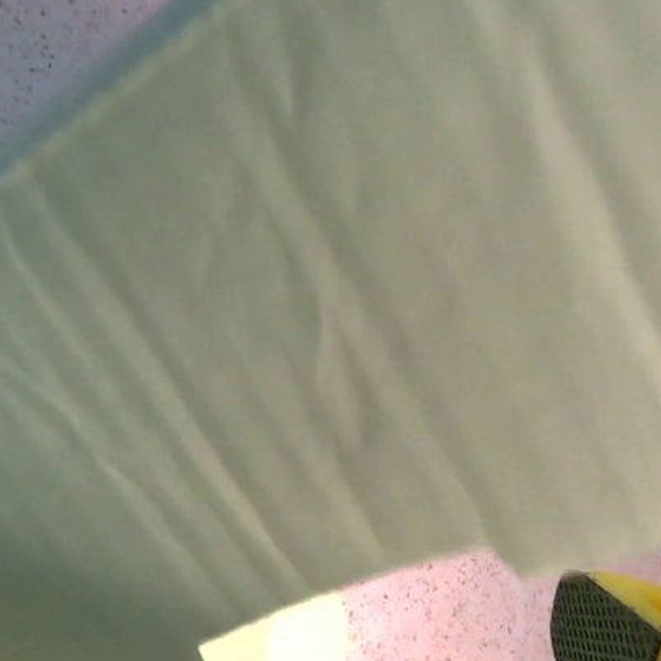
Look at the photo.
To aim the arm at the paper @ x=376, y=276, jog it 0.01 m right and 0.06 m up.
